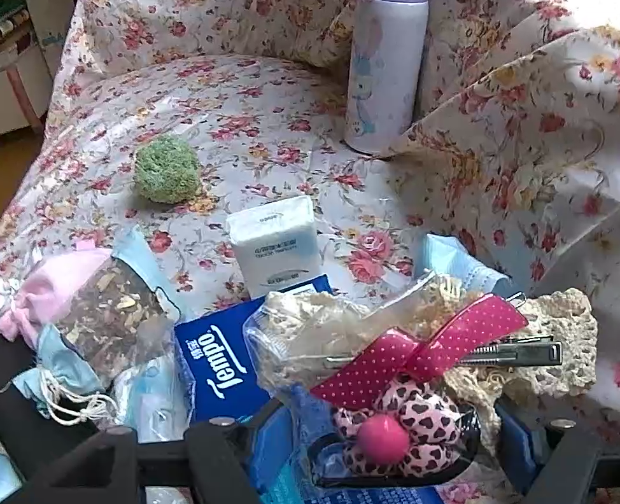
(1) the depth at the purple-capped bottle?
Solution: 36.9 cm
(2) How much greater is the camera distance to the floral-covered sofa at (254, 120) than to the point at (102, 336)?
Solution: 24.7 cm
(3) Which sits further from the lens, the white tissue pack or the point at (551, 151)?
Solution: the white tissue pack
